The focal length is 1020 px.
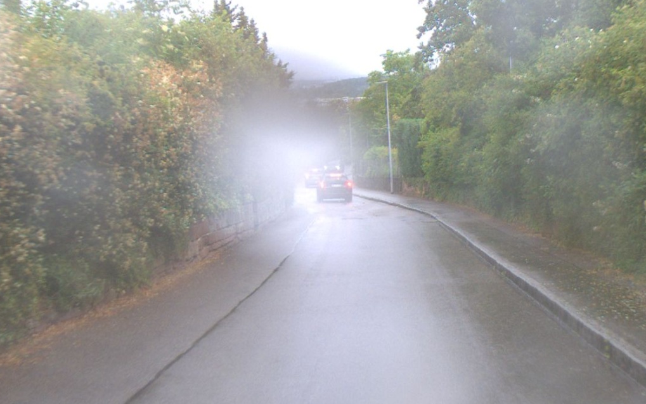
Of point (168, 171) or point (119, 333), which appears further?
point (168, 171)

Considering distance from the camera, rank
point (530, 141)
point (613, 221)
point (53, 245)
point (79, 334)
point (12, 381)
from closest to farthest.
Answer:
point (12, 381) < point (79, 334) < point (53, 245) < point (613, 221) < point (530, 141)

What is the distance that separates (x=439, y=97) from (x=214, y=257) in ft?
57.5

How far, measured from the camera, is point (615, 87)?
10.2m

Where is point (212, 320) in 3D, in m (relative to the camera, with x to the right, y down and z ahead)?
(-1.25, 1.29, 11.87)

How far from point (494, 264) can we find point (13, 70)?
1110 cm

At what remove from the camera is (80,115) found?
9.58m

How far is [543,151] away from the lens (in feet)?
60.5

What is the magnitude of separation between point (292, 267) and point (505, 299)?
6.06m

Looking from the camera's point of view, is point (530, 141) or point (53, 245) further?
point (530, 141)

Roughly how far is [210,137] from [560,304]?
636 centimetres

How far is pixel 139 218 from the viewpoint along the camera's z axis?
13.3m

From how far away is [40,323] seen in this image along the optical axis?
9.68 m

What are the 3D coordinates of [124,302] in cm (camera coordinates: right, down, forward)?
(-250, 121, 1324)

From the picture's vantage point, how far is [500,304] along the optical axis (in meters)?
12.9

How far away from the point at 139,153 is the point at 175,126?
5.26 feet

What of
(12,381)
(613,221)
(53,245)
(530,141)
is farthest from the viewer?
(530,141)

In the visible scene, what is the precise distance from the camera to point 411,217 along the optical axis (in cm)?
3864

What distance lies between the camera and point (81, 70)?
363 inches

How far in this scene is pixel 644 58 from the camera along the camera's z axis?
9.92 m

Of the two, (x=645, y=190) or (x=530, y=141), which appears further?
(x=530, y=141)

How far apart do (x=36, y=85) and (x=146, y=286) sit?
6.02m

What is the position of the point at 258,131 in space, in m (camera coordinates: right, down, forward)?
(-1.66, -1.74, 26.68)
